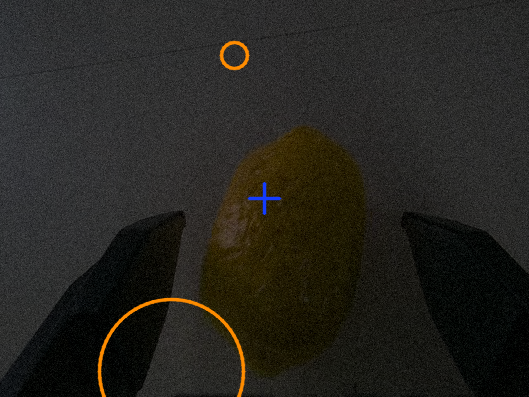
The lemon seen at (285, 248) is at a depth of 8.3 cm.
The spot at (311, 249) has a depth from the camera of 8.5 cm.
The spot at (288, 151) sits 9.8 cm from the camera.
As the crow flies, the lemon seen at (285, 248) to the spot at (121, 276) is 3.8 cm.
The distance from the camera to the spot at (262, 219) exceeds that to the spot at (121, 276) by 2.1 cm.
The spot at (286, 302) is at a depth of 7.8 cm.
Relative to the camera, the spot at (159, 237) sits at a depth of 8.0 cm.
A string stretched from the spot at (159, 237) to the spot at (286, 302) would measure 3.5 cm.
